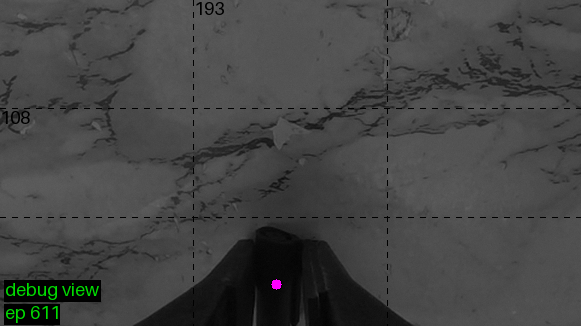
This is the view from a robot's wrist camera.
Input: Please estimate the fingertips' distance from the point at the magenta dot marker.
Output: 1.1 centimeters.
